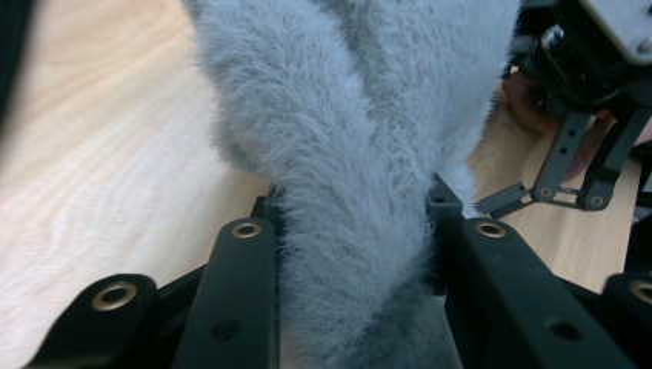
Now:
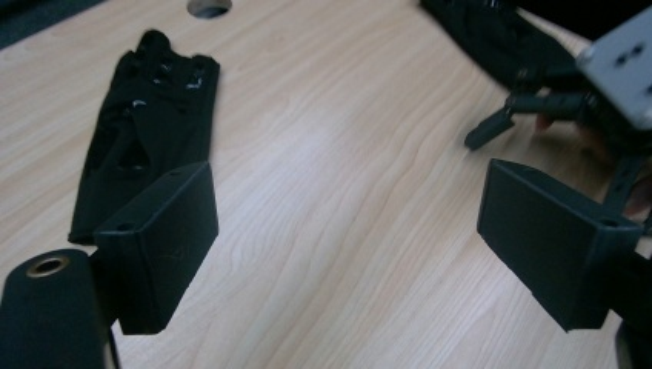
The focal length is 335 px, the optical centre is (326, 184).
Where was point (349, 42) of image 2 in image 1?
out of view
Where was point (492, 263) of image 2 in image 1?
hidden
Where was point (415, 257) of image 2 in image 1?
hidden
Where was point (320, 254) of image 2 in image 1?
[196, 222]
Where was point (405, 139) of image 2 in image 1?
hidden
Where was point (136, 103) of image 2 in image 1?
out of view
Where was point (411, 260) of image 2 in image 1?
hidden
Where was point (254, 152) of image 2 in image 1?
[103, 74]
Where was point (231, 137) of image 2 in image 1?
[66, 48]
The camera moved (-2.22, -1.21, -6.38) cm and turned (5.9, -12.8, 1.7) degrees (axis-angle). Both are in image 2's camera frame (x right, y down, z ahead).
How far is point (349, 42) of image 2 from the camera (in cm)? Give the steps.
In image 1: out of view, so can't triangulate
Depth ~ 35.5 cm
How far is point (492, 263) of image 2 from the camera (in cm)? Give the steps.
In image 1: hidden, so can't triangulate
Depth ~ 24.4 cm
